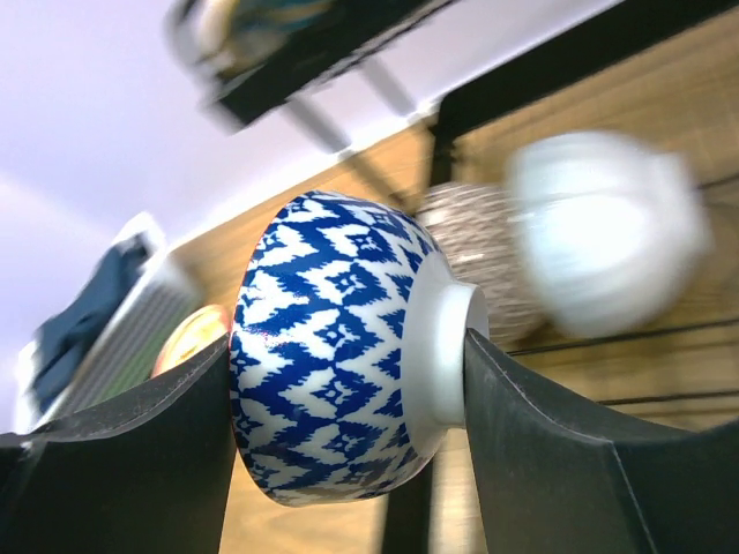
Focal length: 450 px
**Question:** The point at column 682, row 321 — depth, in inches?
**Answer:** I'd say 10.4 in.

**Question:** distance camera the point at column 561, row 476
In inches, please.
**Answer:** The depth is 2.7 in.

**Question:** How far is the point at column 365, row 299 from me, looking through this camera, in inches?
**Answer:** Estimated at 4.6 in.

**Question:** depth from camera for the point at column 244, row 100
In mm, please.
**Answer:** Depth: 192 mm.

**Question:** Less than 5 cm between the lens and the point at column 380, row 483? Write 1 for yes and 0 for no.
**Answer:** 0

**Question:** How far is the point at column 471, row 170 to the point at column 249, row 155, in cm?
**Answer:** I get 38.0 cm.

